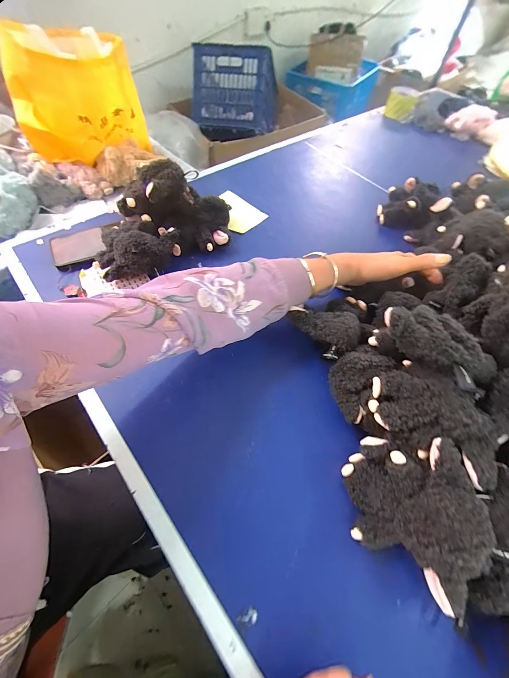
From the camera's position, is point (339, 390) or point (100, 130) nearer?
point (339, 390)

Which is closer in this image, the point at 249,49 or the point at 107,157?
the point at 107,157

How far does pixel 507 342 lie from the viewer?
320 millimetres

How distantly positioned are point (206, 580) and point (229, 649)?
5.5cm

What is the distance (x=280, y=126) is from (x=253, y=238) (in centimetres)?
121.6

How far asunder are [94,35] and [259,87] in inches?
32.54

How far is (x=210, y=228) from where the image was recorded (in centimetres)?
51.9

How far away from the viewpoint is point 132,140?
62.2 cm

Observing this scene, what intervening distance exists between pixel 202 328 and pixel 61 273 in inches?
12.54

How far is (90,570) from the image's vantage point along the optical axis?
0.372 meters

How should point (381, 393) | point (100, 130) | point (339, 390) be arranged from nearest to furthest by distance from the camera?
point (381, 393)
point (339, 390)
point (100, 130)

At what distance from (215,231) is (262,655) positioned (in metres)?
0.554

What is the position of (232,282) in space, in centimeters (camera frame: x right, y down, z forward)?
(-2.7, -6.9, 34.1)

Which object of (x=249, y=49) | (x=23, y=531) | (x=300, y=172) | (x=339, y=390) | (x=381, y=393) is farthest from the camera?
(x=249, y=49)

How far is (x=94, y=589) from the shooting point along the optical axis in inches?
25.82

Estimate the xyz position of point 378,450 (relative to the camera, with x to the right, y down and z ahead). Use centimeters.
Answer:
(13.1, 11.8, 29.7)

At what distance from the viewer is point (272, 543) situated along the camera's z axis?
297 millimetres

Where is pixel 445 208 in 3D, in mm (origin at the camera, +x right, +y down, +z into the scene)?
(361, -247, 530)

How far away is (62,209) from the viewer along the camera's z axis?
566mm

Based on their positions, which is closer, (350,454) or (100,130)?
(350,454)

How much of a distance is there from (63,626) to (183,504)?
1.294 feet

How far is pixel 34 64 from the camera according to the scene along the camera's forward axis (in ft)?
1.478

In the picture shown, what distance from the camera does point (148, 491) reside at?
0.317 m
